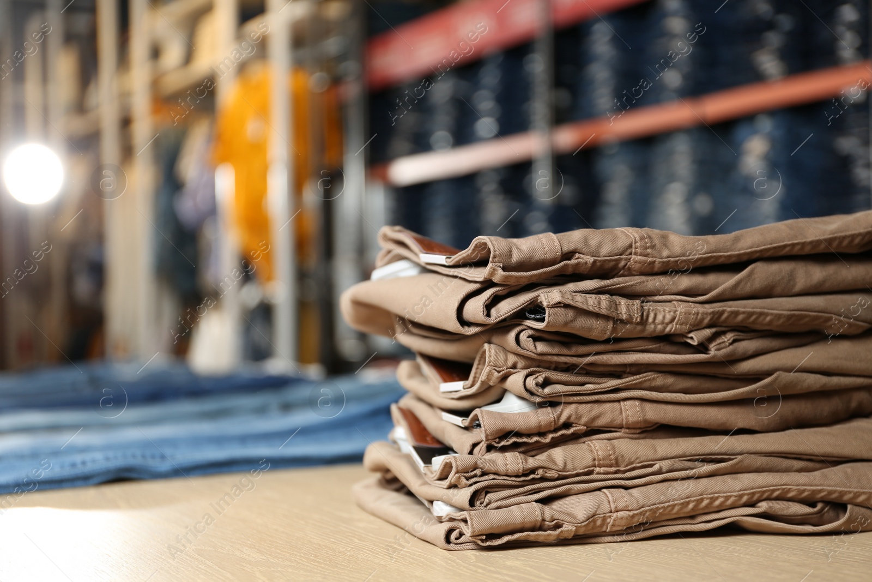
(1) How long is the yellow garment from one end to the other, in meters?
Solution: 0.66 m
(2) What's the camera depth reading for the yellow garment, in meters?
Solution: 3.82 m
